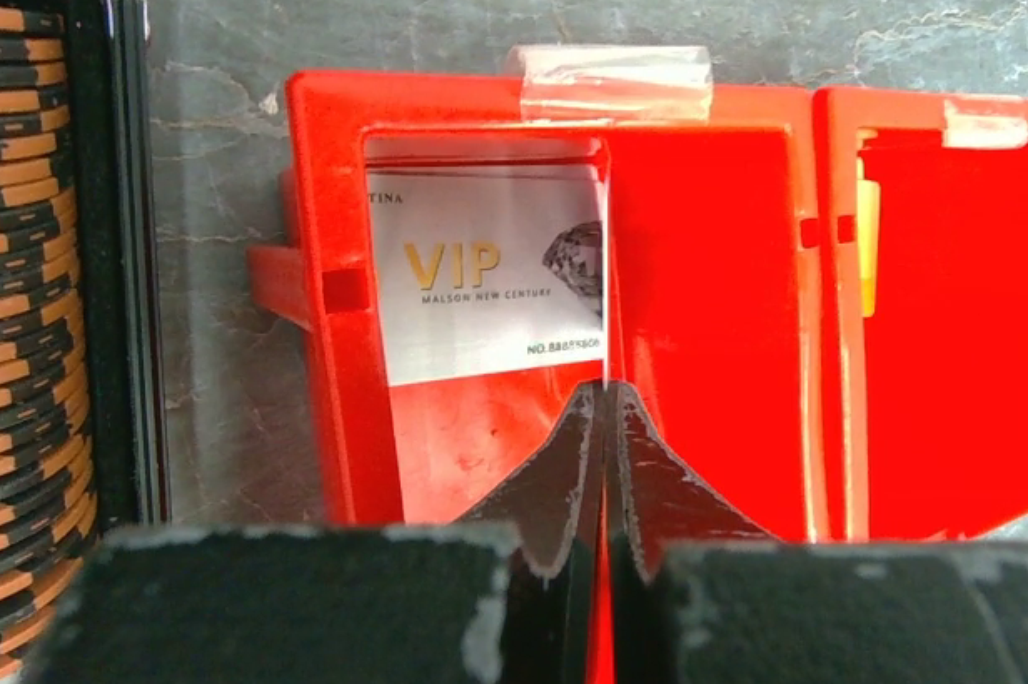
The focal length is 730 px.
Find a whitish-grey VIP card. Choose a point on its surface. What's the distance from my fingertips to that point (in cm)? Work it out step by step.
Where the fingertips would meet: pixel (606, 399), depth: about 14.9 cm
Whitish-grey VIP card: pixel (488, 241), depth: about 19.8 cm
Forward = object depth - fingertip depth = 19.8 - 14.9 = 4.9 cm
Right of the fingertips: about -3.3 cm
Down from the fingertips: about -3.7 cm
Straight-line distance = sqrt(forward^2 + right^2 + down^2) = sqrt(4.9^2 + (-3.3)^2 + (-3.7)^2) = 7.0 cm
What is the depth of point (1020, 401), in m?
0.26
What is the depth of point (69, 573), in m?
0.14
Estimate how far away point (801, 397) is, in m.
0.18
